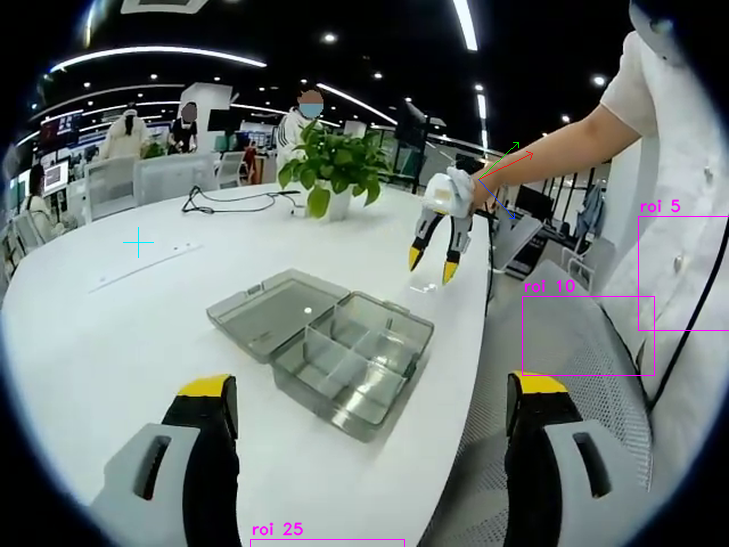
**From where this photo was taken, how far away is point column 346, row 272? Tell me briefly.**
Depth: 46 cm.

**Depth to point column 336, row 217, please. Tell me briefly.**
About 74 cm.

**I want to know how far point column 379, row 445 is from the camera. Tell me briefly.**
Around 18 cm.

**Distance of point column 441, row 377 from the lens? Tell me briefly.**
Depth: 26 cm.

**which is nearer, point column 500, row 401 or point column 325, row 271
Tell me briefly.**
Point column 500, row 401, by the look of it.

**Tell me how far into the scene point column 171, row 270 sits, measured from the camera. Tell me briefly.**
Point column 171, row 270 sits about 33 cm away.

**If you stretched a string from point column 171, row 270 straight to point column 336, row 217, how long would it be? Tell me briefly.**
Straight line: 51 cm.

